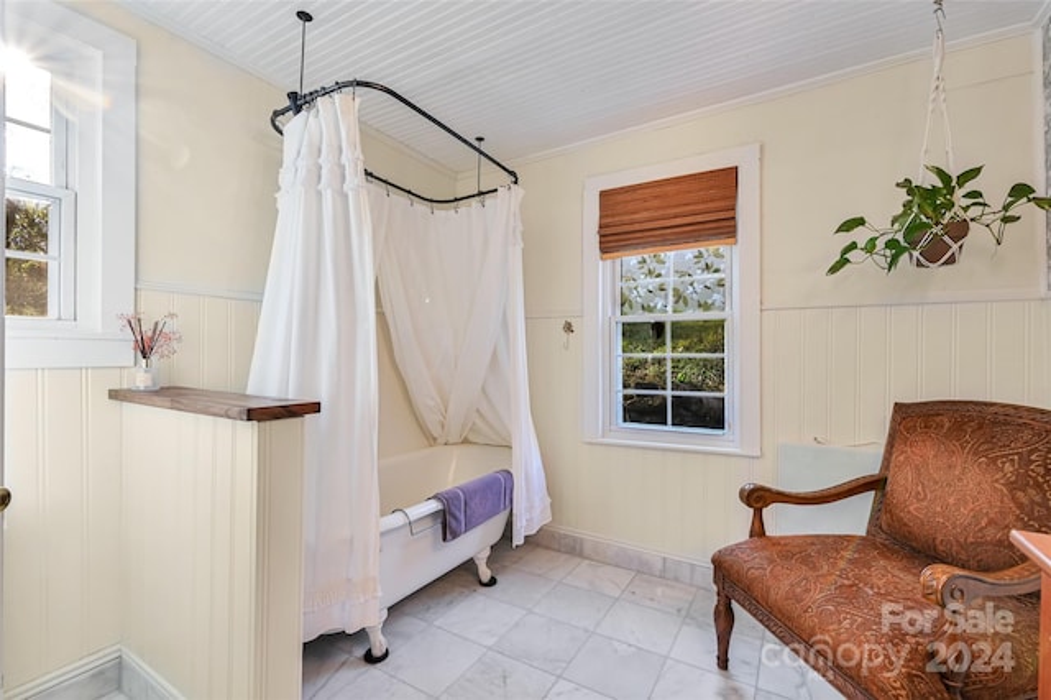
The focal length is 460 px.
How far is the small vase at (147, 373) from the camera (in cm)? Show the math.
Edge pixels: (140, 356), (140, 390)
Real size ≈ 12.5 cm
Apparent size = 390 - 356 = 34 px
Depth = focal length * real size / apparent size = 460 * 12.5 / 34 = 169.1 cm
